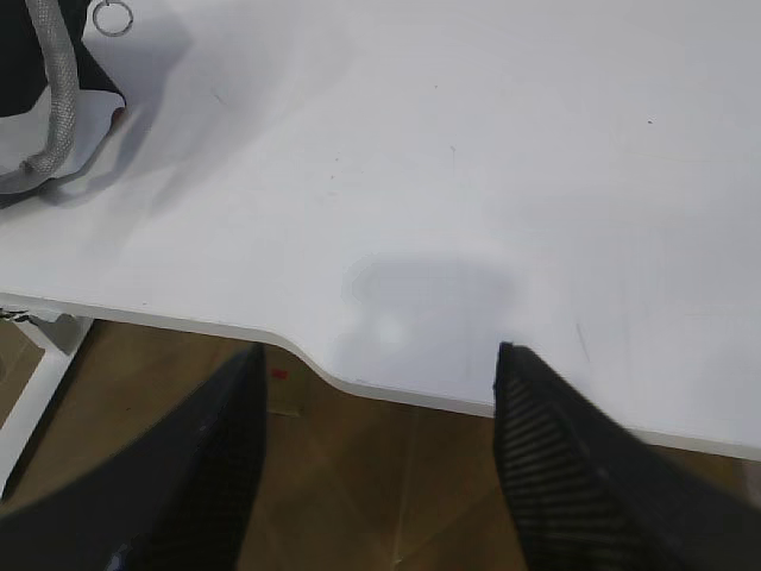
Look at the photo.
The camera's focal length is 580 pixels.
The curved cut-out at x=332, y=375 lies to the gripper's left.
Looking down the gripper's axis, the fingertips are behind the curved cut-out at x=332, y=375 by 7.2 inches.
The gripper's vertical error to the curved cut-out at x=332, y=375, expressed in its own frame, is 5.0 inches down.
